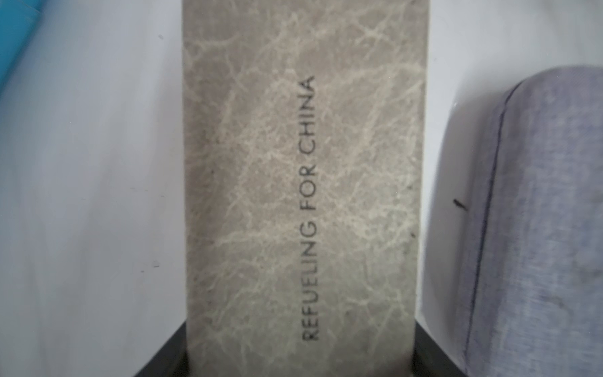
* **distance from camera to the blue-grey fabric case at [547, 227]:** 0.10 metres
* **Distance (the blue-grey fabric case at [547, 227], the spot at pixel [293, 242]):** 0.11 metres
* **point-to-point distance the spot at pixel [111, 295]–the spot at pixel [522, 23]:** 0.30 metres
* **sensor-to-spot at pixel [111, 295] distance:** 0.16 metres
